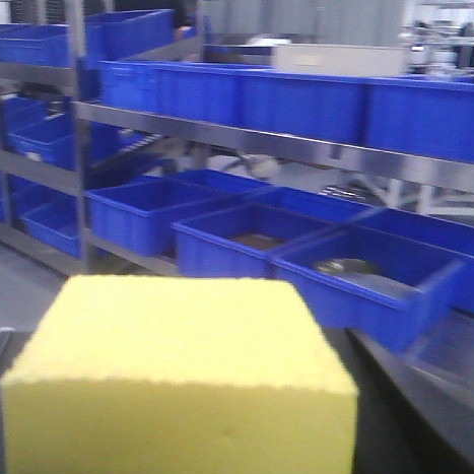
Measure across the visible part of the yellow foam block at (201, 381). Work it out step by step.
Physical size: about 5.2 cm
Edges: (0, 381), (353, 381)
Size in pixels = 353 - 0 = 353 px
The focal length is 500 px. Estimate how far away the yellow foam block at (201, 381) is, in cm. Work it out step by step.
Depth = focal length * physical size / size in pixels = 500 * 5.2 / 353 = 7.4 cm
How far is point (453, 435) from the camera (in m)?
0.07
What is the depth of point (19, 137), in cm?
224.7
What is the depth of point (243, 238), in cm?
175.2
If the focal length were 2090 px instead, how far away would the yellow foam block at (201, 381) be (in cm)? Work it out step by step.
Depth = focal length * physical size / size in pixels = 2090 * 5.2 / 353 = 30.8 cm
